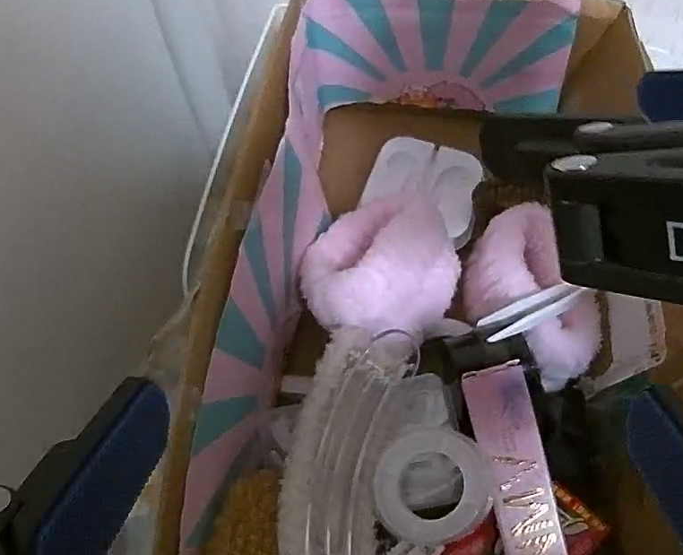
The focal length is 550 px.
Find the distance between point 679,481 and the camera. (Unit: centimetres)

About 7.7cm.

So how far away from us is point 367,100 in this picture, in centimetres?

I'd estimate 30.3cm.

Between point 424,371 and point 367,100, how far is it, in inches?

Around 6.3in, point to point.

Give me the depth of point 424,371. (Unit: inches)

Somewhere near 8.9in.

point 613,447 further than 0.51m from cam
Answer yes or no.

No.

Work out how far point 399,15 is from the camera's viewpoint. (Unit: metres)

0.248m, roughly.

